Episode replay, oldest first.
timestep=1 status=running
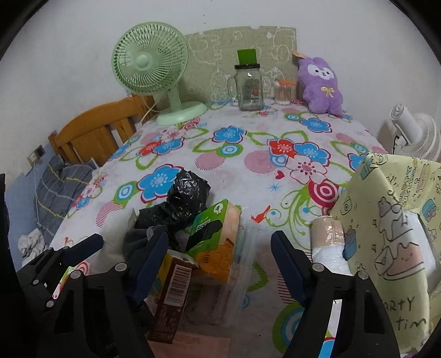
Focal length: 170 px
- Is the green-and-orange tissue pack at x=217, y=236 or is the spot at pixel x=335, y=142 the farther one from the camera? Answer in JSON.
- {"estimate": "spot at pixel x=335, y=142"}
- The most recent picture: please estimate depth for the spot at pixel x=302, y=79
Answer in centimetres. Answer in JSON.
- {"estimate_cm": 39.7}
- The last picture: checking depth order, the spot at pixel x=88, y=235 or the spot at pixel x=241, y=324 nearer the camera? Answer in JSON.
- {"estimate": "spot at pixel x=241, y=324"}
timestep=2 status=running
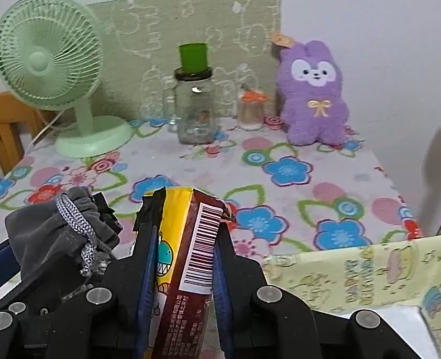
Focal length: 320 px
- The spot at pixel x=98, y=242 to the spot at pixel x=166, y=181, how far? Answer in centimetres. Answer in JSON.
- {"estimate_cm": 37.2}
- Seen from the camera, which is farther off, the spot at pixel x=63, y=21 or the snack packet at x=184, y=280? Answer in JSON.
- {"estimate": "spot at pixel x=63, y=21"}
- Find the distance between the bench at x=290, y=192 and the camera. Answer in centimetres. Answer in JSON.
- {"estimate_cm": 47.9}
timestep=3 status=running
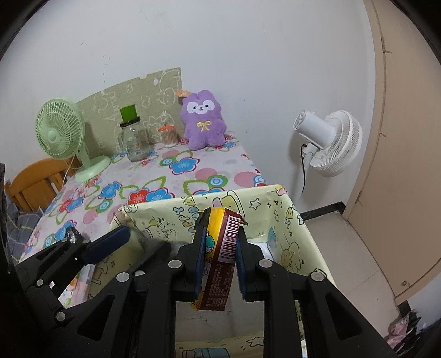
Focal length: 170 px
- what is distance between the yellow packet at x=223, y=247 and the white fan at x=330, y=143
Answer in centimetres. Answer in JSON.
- {"estimate_cm": 62.0}
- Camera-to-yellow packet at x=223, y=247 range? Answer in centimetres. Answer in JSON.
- {"estimate_cm": 9.9}
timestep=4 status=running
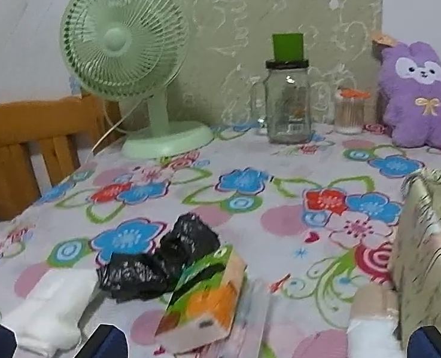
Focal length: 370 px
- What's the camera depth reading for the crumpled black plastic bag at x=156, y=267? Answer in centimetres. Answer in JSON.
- {"estimate_cm": 29.1}
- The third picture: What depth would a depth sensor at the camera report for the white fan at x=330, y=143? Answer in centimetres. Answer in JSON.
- {"estimate_cm": 51.6}
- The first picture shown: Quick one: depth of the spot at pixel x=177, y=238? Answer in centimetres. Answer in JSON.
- {"estimate_cm": 18.8}
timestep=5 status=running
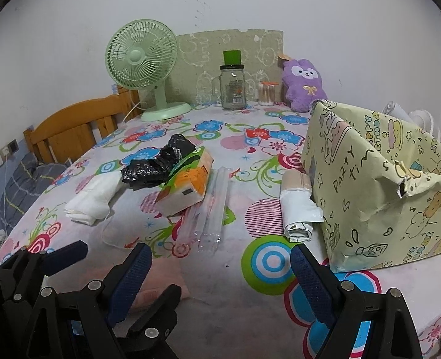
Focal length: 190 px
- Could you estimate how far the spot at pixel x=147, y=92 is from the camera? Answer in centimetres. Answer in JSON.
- {"estimate_cm": 66.0}
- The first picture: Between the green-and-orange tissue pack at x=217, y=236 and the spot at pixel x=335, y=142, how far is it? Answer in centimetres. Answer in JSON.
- {"estimate_cm": 31.4}
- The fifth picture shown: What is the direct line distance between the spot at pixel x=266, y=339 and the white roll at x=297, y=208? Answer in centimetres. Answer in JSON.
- {"estimate_cm": 11.3}
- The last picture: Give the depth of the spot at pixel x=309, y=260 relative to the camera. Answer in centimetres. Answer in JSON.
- {"estimate_cm": 8.8}
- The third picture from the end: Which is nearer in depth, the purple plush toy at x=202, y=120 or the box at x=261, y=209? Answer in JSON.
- {"estimate": "box"}
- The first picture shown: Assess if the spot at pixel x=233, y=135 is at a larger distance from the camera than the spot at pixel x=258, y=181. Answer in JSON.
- {"estimate": true}
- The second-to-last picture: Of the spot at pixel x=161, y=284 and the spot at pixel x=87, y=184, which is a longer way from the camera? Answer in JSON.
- {"estimate": "spot at pixel x=87, y=184"}
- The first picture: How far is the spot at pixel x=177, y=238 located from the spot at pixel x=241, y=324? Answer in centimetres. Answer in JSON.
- {"estimate_cm": 11.8}
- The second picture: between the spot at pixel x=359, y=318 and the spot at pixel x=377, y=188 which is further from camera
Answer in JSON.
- {"estimate": "spot at pixel x=377, y=188"}
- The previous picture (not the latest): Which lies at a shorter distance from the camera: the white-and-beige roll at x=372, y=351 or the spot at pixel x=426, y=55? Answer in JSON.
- {"estimate": "white-and-beige roll at x=372, y=351"}
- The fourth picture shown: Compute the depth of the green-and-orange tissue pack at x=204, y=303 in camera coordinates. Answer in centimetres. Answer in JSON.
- {"estimate_cm": 21.4}
